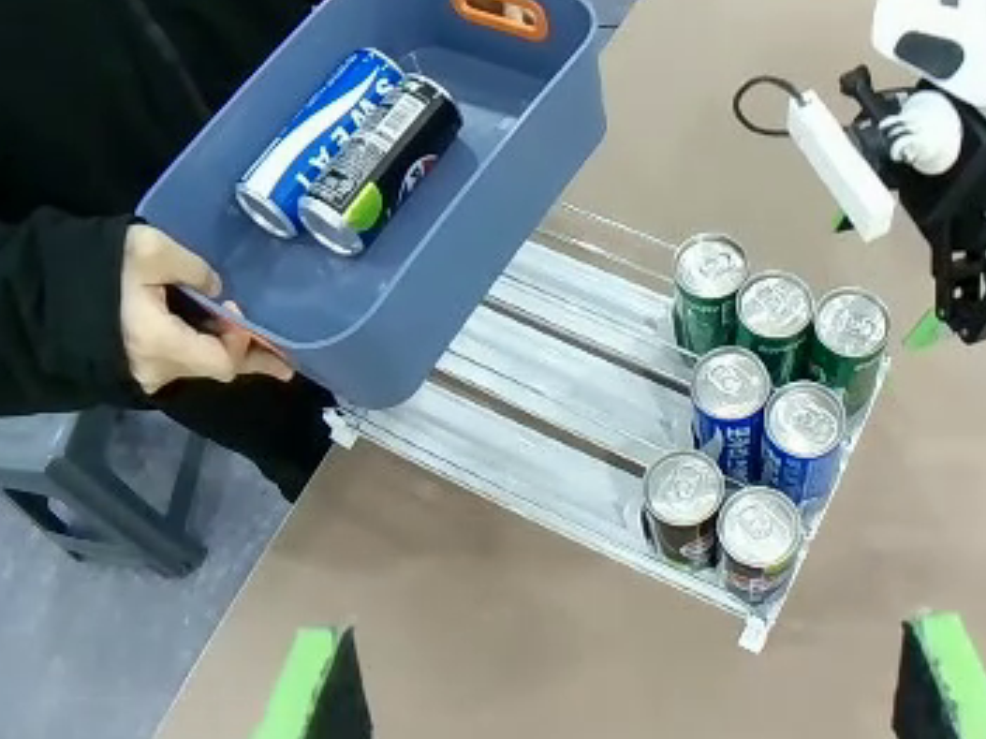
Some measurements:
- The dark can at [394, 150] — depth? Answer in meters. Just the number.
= 0.599
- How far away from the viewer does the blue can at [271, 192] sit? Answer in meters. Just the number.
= 0.584
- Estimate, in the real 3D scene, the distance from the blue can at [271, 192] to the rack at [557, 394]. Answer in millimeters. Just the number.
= 299
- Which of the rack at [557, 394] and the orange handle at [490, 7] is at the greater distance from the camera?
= rack
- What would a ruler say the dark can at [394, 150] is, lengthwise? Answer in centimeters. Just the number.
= 12.4
